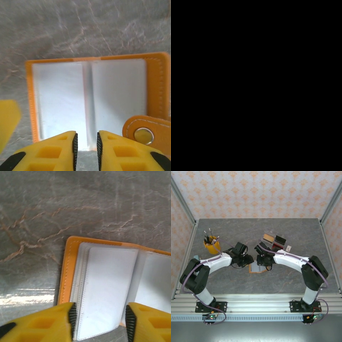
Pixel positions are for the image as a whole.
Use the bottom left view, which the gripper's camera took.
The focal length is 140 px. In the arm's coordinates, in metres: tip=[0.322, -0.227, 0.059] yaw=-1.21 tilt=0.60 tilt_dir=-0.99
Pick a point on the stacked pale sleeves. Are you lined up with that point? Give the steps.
Stacked pale sleeves: at (107, 285)
Where the gripper would land if lowered vertically: (80, 288)
Offset right in the image ≈ 0.026 m
Offset up in the image ≈ -0.005 m (measured parallel to the ground, though from here the point appears above the landing spot)
Image right, in the arm's axes = (cos(yaw), sin(yaw)) = (cos(-1.21), sin(-1.21)) = (0.353, -0.936)
Image up, in the arm's axes = (-sin(yaw), cos(yaw)) = (0.936, 0.353)
Move = offset right × image right + offset up × image up = 0.026 × (0.353, -0.936) + (-0.005) × (0.936, 0.353) = (0.004, -0.026) m
Goal = tip + move = (0.322, -0.227) + (0.004, -0.026) = (0.326, -0.253) m
Length of the move = √(0.004² + (-0.026)²) = 0.026 m
Lined up (within 0.02 m)? 0.026 ≥ 0.02, so no
